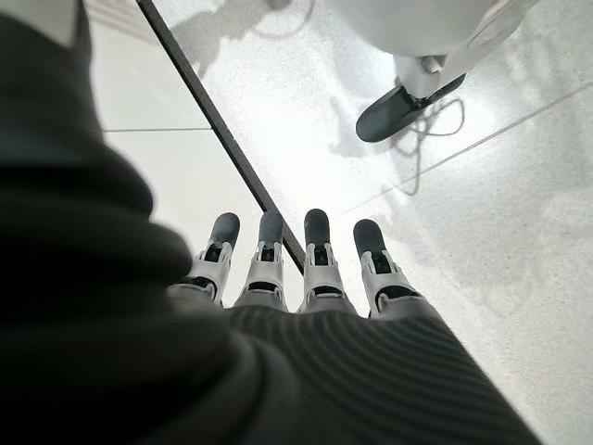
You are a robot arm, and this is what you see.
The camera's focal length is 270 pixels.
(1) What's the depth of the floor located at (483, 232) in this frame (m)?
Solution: Approximately 0.488 metres.
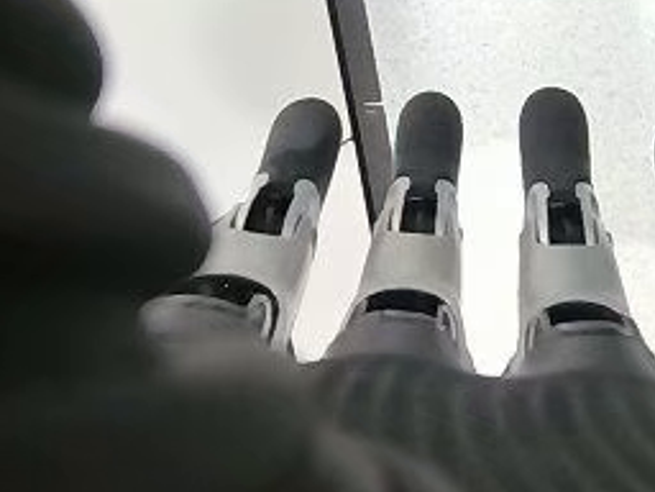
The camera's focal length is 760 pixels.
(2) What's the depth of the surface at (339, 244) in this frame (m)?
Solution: Approximately 0.582 metres.
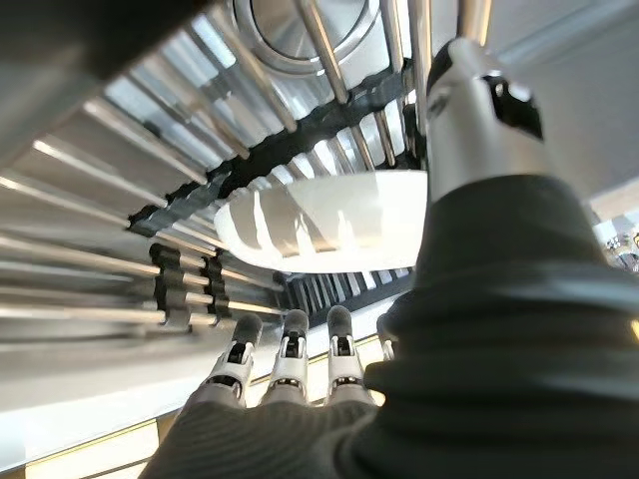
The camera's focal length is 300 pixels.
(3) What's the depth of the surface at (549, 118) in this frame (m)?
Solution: Approximately 0.317 metres.
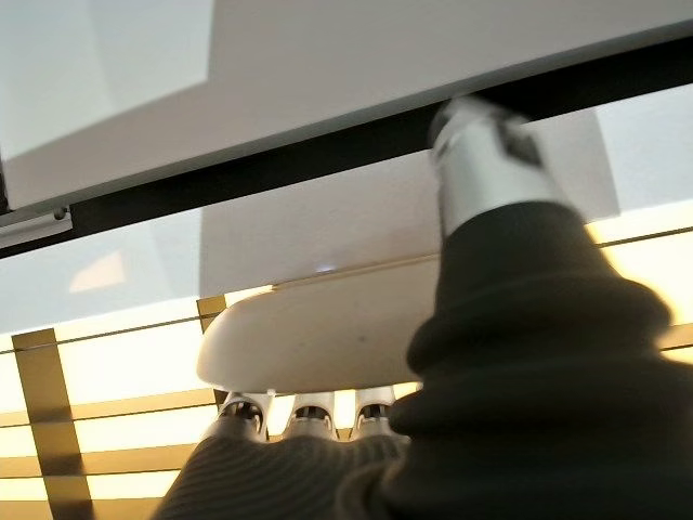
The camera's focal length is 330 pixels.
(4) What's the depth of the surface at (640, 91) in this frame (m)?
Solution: Approximately 0.128 metres.
